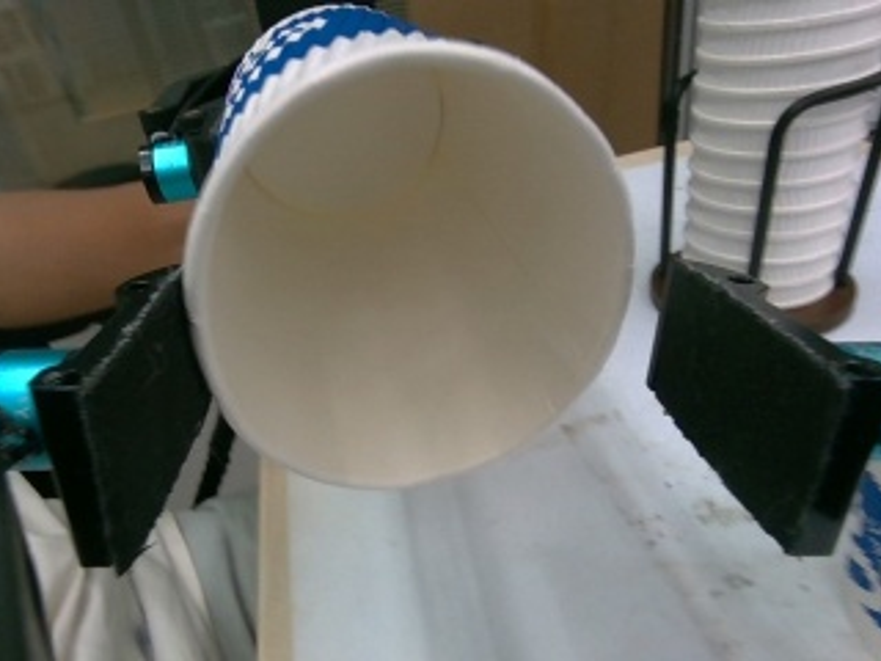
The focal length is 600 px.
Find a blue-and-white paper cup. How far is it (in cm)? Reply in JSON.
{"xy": [408, 265], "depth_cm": 16.0}
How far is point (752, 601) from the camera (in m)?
0.205
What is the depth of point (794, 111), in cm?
26.2
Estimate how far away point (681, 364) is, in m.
0.100
